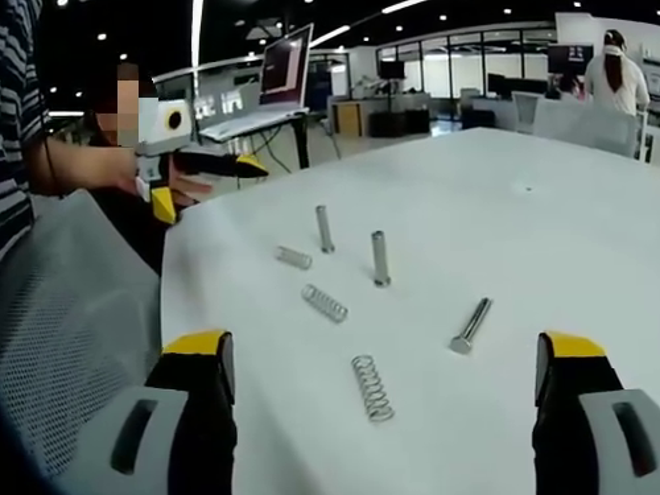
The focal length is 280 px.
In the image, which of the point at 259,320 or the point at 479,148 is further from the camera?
the point at 479,148

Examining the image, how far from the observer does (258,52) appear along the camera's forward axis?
467.8 cm

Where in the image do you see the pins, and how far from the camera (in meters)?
[380,260], 0.265 meters

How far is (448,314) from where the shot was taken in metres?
0.225

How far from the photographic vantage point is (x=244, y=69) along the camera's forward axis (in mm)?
4717

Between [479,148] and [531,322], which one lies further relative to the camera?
[479,148]

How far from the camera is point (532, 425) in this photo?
0.383ft

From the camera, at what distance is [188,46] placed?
4.029 meters

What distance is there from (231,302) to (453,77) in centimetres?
593.3

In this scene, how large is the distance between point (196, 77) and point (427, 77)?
16.011 ft

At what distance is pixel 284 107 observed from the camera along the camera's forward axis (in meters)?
0.742

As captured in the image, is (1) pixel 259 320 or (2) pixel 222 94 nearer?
(1) pixel 259 320

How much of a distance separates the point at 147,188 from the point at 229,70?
593.8 cm

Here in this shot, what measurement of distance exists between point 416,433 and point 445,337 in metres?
0.088

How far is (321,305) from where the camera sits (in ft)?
0.874

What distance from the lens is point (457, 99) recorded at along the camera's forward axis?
4.427 meters

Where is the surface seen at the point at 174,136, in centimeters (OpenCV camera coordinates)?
(-20.5, -13.2, 30.0)

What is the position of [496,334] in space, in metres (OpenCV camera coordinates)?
(0.132, 0.076, 0.191)
